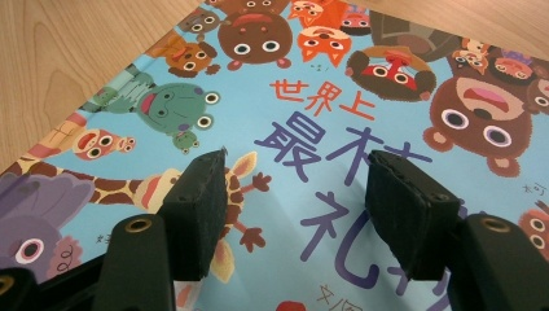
1. Compared to point (246, 294), how much farther from the lens is the cover at (324, 97)?
Roughly 4.4 cm.
2. Tell me whether point (55, 95) is closer to the camera than point (113, 40).
Yep
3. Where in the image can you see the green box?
I can't tell, because I don't see any green box.
